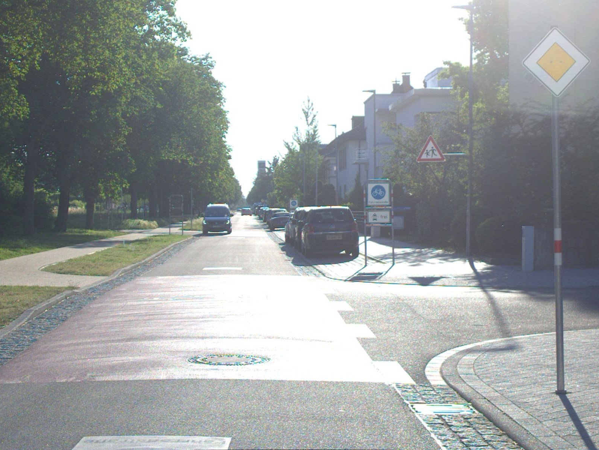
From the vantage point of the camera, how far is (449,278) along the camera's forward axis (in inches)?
1093

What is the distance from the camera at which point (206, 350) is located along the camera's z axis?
46.4 feet

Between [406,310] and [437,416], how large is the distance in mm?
9186

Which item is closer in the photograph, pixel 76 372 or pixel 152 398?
pixel 152 398

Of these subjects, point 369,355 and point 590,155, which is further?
point 590,155

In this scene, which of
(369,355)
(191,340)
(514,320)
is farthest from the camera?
(514,320)

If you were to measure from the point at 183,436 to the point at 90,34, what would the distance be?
24.6 m

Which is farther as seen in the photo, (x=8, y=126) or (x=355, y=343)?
(x=8, y=126)

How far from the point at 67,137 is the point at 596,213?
28.0 m

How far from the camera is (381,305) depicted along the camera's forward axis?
65.3 feet

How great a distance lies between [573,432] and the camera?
30.0 ft

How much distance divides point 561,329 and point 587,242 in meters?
11.7

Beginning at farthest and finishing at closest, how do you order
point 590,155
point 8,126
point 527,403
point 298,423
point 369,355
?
point 8,126 → point 590,155 → point 369,355 → point 527,403 → point 298,423

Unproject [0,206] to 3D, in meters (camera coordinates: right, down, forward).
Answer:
(-10.10, -0.62, 43.21)

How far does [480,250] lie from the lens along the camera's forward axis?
3625cm

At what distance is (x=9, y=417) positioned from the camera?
9.89 meters

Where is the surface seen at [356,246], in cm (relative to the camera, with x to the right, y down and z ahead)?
(180, 69, 4067)

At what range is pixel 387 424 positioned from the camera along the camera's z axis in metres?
9.56

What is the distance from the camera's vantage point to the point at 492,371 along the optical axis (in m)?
12.7

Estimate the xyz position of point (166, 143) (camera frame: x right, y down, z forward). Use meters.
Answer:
(-7.28, -4.42, 69.95)

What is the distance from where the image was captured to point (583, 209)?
33.7 metres

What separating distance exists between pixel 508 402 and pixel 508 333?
18.8 ft

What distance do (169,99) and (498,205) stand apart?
122 ft
